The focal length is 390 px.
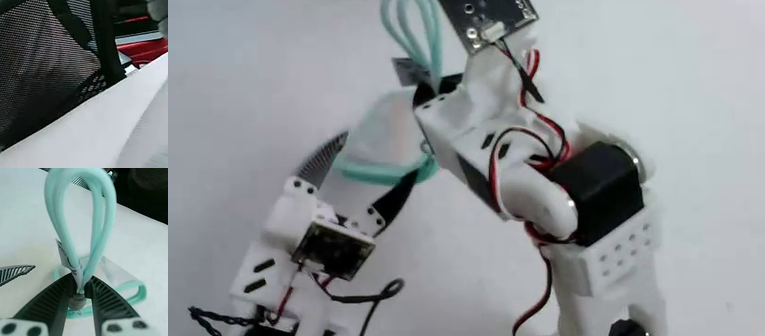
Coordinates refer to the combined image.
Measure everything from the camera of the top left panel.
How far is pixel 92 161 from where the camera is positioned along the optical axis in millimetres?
425

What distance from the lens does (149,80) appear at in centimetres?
50.6

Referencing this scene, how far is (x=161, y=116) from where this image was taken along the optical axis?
43.6cm

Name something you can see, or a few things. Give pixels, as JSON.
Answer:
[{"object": "black mesh chair", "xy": [0, 61]}]

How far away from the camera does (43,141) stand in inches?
19.67

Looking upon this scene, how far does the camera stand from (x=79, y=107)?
52.9 cm

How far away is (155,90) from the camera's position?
48.2cm

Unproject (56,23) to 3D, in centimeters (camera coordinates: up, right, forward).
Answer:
(9.8, -4.3, 64.0)

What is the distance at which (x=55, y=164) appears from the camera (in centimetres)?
44.9

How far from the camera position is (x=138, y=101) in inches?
18.88

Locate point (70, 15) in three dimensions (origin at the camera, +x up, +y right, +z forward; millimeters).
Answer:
(111, -21, 646)
